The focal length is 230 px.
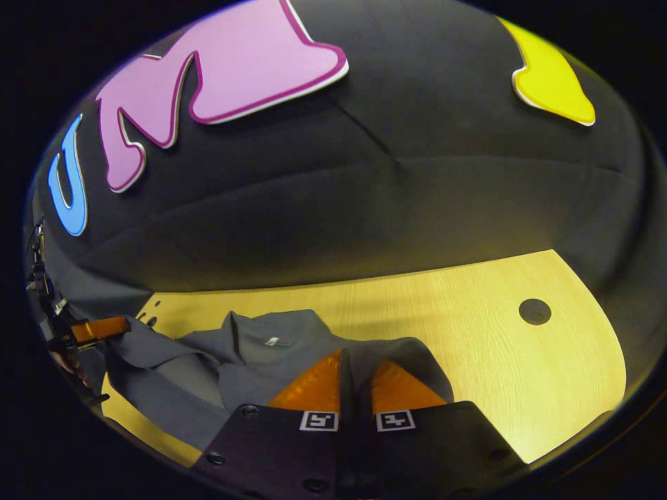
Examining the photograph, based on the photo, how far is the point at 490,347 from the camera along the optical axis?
0.202 metres

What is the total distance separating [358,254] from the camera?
31.6 centimetres

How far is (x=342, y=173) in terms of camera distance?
20.8cm

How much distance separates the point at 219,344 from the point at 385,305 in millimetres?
285

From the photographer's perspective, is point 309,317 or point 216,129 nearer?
point 216,129

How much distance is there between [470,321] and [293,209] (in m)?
0.284

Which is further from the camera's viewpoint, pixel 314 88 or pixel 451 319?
pixel 451 319

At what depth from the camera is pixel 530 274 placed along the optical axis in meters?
0.264

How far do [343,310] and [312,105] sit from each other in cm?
31.3

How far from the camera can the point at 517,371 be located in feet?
0.507

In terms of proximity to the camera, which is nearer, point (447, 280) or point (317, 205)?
point (317, 205)

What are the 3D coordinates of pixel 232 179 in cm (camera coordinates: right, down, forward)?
(-11.0, -8.6, 21.3)

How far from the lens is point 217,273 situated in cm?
38.5

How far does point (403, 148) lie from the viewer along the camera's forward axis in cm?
17.9

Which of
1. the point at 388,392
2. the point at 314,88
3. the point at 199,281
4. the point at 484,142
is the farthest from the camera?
the point at 199,281

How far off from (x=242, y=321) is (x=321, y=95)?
376 millimetres

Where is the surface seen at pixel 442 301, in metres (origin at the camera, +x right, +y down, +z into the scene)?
(0.162, 0.086, 0.294)

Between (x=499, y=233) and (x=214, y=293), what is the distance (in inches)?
23.74

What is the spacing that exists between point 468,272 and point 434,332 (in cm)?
14.2

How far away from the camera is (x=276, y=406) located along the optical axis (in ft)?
0.240

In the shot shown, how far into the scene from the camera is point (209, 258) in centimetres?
34.1

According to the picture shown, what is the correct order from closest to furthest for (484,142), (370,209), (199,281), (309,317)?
(484,142) → (370,209) → (309,317) → (199,281)

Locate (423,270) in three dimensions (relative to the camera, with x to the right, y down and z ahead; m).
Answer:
(0.150, 0.038, 0.348)
